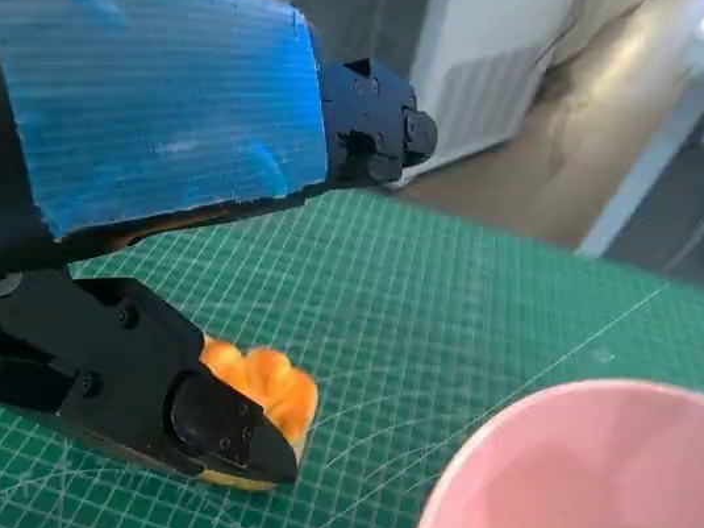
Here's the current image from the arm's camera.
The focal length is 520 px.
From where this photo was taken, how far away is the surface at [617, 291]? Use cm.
Around 38.4 cm.
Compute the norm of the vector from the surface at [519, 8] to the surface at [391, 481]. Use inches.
Around 62.2 in.
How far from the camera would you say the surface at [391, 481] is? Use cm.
Around 25.1 cm.
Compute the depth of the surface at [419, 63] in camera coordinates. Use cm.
Around 142.9 cm.
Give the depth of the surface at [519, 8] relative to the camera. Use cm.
Around 151.1 cm.
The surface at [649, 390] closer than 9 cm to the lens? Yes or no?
No.
